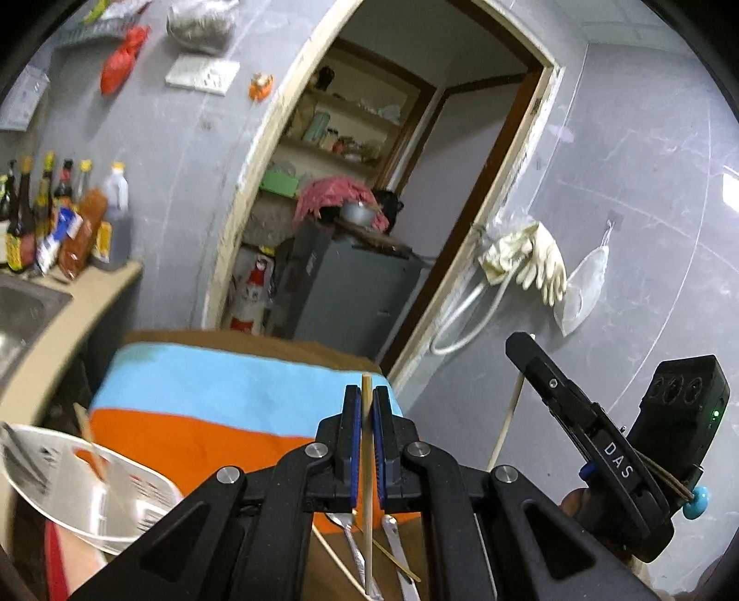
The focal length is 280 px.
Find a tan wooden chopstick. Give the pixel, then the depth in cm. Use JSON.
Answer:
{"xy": [367, 486], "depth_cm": 10.9}

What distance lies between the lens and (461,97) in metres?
1.32

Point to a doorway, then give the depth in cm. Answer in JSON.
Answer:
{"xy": [379, 194], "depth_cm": 174.4}

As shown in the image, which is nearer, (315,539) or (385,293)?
(315,539)

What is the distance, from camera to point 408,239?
5.182ft

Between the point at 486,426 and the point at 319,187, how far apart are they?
1601 millimetres

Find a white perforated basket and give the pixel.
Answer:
[88, 490]

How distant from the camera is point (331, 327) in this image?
1325mm

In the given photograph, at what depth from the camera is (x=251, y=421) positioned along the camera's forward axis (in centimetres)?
37.2

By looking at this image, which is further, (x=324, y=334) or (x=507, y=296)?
(x=324, y=334)

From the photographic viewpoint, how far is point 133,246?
1.767ft

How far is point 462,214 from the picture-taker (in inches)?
36.77

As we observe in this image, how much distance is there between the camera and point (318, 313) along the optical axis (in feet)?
4.11

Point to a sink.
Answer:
(23,315)

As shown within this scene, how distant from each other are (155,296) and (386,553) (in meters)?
0.80

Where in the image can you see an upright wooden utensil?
(93,444)

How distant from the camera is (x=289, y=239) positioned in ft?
5.26

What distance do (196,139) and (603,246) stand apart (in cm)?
107.9

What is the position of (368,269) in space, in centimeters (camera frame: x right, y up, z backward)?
(1.4, 22.9, -123.1)

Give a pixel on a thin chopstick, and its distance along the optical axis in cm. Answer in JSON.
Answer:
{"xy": [396, 562], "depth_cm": 26.2}

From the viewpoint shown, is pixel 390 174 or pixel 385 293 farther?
pixel 390 174

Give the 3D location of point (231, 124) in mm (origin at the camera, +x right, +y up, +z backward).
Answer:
(-310, 458, -487)
